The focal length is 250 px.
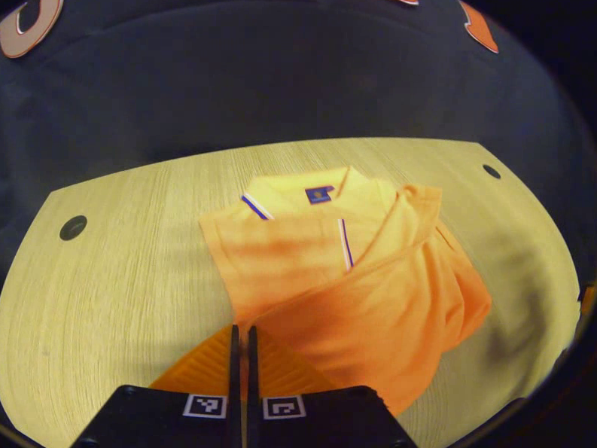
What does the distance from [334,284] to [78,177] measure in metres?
0.492

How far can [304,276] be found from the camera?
23.2cm

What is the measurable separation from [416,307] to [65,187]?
622 millimetres

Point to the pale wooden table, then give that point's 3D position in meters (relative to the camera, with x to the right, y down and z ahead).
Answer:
(109,293), at (-0.208, 0.090, 0.199)

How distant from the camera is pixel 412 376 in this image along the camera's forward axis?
0.156 meters

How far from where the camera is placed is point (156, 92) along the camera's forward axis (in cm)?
25.5

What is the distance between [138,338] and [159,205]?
0.710ft

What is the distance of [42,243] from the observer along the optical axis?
0.753 ft

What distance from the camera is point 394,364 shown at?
16.6cm

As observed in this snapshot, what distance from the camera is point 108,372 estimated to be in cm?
13.4

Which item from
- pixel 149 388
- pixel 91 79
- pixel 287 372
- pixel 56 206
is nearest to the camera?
pixel 149 388

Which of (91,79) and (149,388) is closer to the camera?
(149,388)

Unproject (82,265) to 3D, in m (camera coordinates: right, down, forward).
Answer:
(-0.280, 0.062, 0.218)

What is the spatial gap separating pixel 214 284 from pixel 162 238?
10.5cm

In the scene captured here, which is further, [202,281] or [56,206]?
[56,206]

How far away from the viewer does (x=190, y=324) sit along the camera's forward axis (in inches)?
7.53

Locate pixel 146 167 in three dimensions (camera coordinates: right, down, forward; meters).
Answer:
(-0.274, -0.124, 0.369)

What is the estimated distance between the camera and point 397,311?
205 millimetres
